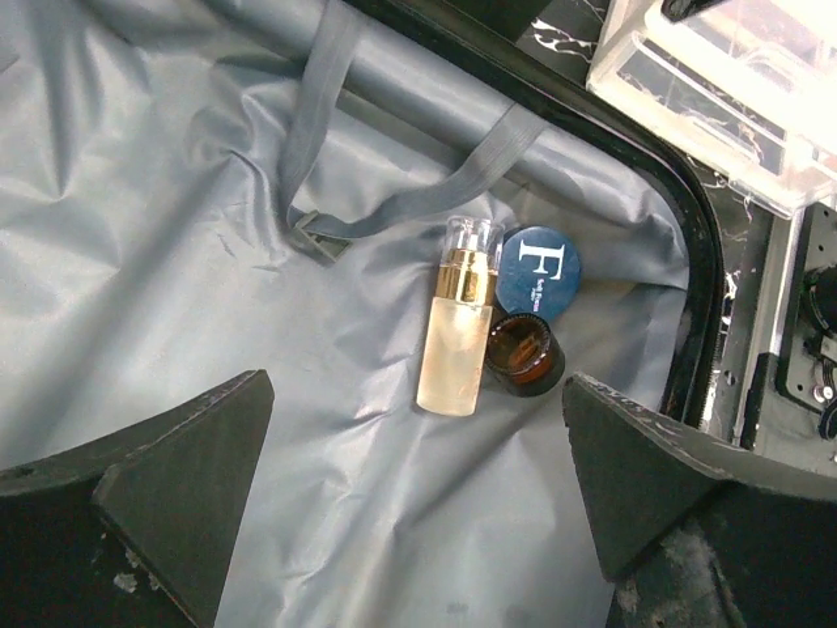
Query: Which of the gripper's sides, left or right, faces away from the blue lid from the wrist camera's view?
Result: Left
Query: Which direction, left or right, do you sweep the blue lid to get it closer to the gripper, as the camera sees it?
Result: Left
